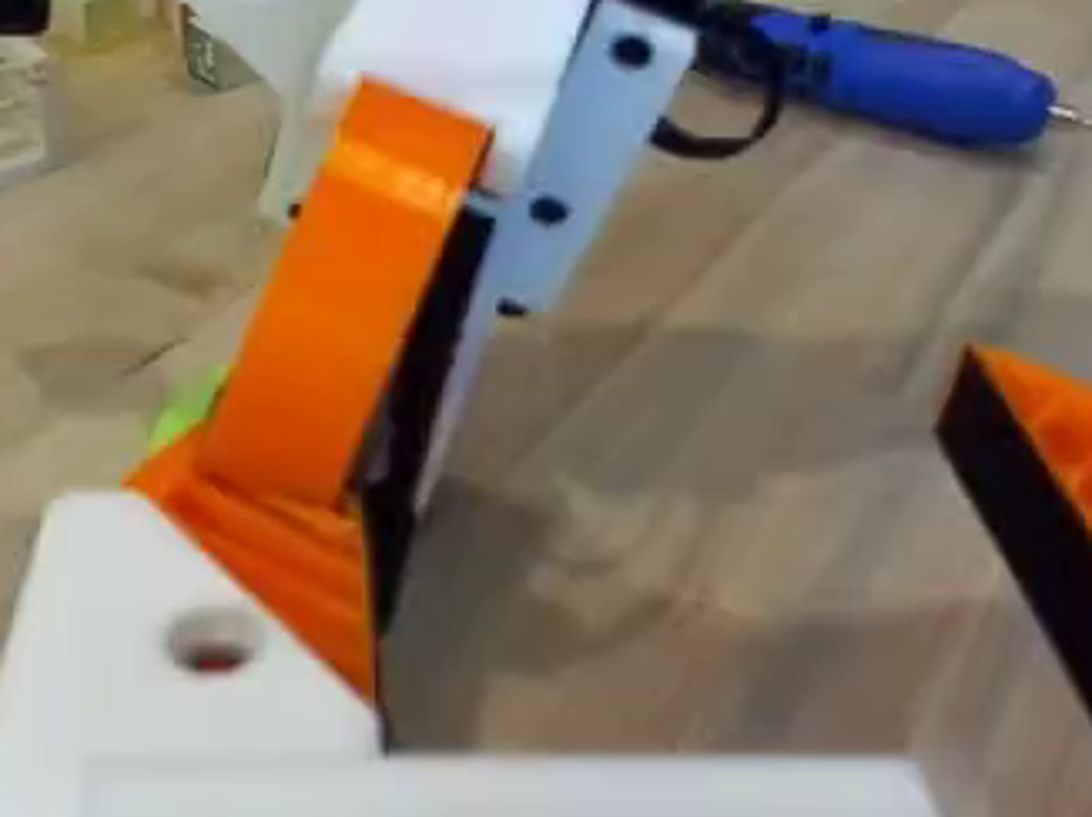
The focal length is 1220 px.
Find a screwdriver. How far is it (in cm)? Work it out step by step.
Location: (949, 92)
Endpoints: (887, 126), (908, 34)
Size in pixels = √((908 - 887)² + (126 - 34)²) = 94 px
Physical size ≈ 4.5 cm
Depth = focal length × physical size / size in pixels = 1220 × 4.5 / 94 = 58.4 cm
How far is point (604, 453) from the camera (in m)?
0.419
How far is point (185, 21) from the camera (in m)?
0.639
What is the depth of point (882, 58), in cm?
60.3
